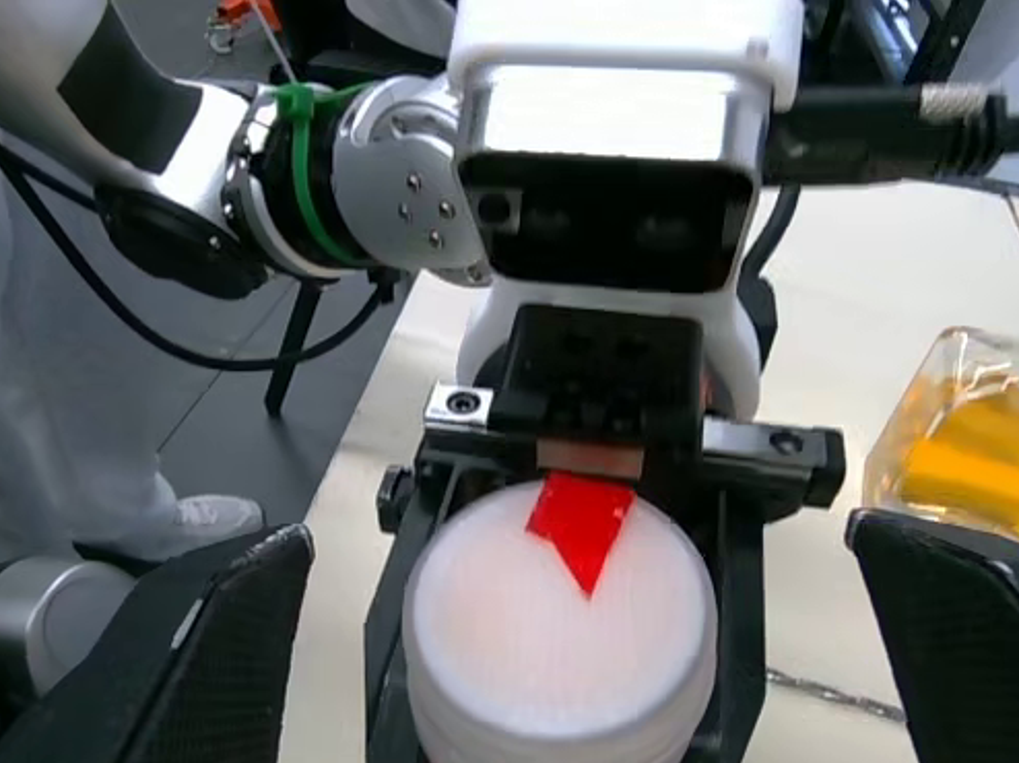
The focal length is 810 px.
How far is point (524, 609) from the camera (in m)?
0.102
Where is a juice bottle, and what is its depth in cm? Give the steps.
Location: (557, 698)
Opposite edges: (420, 731), (688, 744)
Size in pixels = sqrt((688 - 420)^2 + (744 - 731)^2) = 268 px
True size: about 3.4 cm
Distance from the camera = focal length * true size / size in pixels = 810 * 3.4 / 268 = 10.3 cm
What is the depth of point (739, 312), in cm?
15.2
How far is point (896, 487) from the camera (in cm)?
34.3
